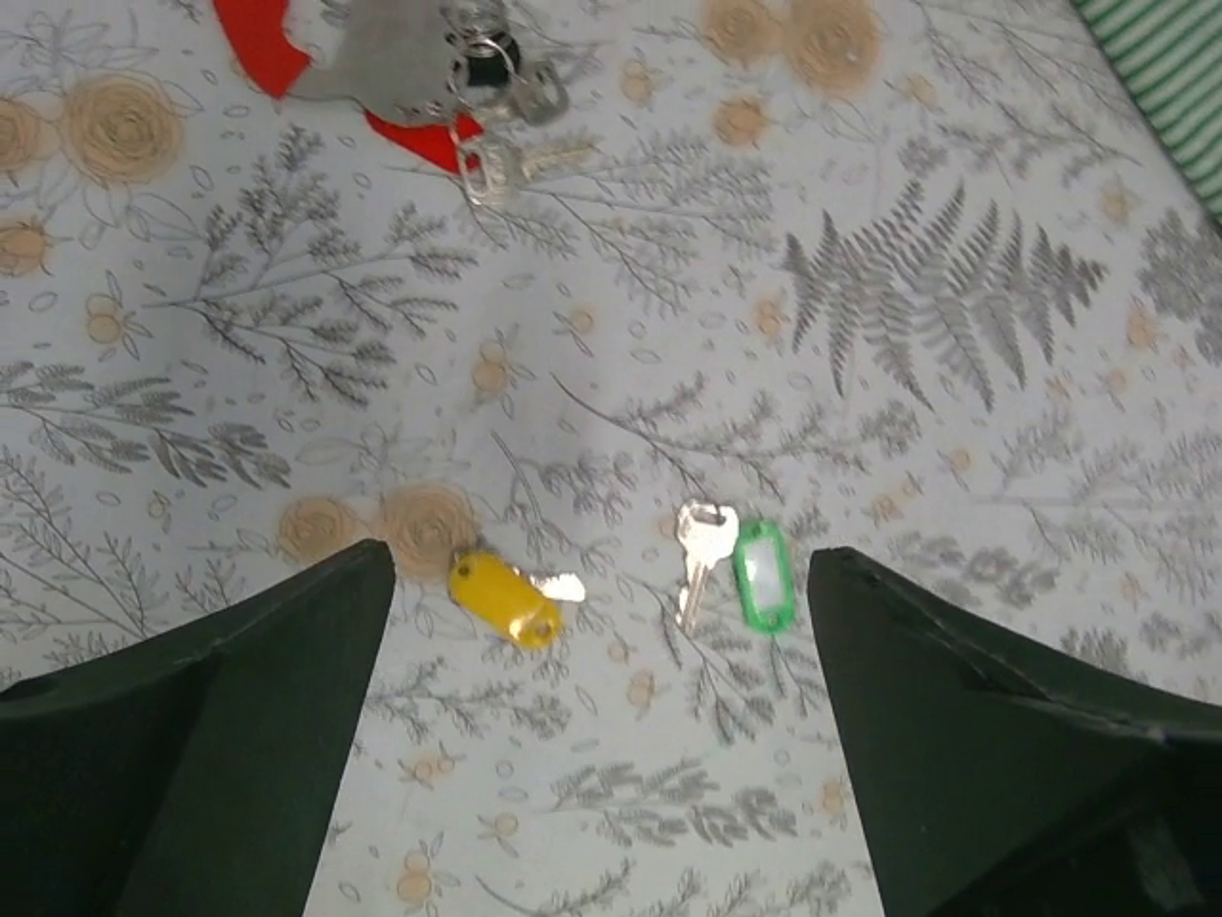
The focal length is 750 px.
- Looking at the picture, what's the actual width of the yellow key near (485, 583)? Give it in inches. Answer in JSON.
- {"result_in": 0.9}
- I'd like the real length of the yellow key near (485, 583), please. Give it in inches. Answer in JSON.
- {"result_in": 2.0}
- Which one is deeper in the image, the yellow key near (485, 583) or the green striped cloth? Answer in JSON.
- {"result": "green striped cloth"}
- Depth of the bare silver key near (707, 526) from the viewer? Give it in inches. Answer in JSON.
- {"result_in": 12.0}
